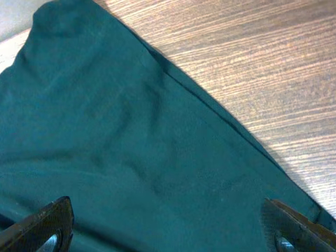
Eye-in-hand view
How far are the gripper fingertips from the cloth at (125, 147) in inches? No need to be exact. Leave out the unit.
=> 8
